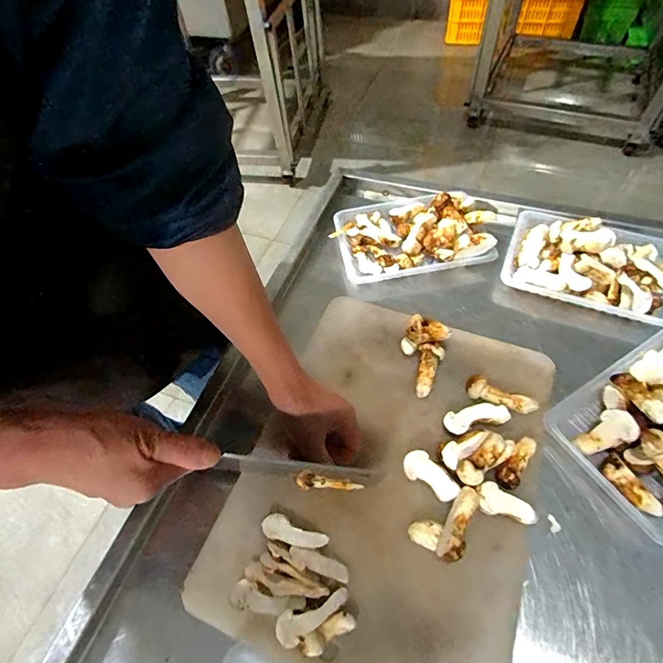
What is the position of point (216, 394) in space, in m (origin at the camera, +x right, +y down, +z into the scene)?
(-0.139, 0.076, 0.472)

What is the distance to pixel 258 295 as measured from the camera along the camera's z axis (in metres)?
0.355

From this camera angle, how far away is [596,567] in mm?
368

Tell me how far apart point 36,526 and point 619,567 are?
3.506 feet

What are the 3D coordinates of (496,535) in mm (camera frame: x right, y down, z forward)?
(158, 196, 378)

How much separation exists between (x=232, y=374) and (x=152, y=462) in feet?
0.673

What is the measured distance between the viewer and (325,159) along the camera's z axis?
5.073 feet

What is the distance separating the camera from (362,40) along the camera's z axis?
7.314 feet

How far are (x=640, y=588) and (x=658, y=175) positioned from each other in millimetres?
1536

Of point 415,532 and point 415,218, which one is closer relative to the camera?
point 415,532

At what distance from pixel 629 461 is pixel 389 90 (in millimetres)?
2232

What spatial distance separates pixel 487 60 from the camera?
1.405 m

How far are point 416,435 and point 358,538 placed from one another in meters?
0.123

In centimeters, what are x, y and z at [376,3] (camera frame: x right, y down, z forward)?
(24.7, -179.6, 215.4)

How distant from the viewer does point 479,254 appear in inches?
21.43

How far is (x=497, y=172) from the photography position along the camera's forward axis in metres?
1.503

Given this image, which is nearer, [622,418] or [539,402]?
[622,418]

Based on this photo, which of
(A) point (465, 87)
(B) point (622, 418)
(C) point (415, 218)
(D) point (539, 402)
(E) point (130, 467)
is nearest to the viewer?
(E) point (130, 467)

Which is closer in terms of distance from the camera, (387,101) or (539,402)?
(539,402)

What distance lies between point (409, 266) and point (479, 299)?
107 millimetres

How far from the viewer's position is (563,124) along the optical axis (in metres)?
1.523

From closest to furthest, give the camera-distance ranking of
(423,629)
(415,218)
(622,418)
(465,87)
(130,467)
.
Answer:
(130,467), (423,629), (622,418), (415,218), (465,87)

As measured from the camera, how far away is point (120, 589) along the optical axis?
1.221 feet
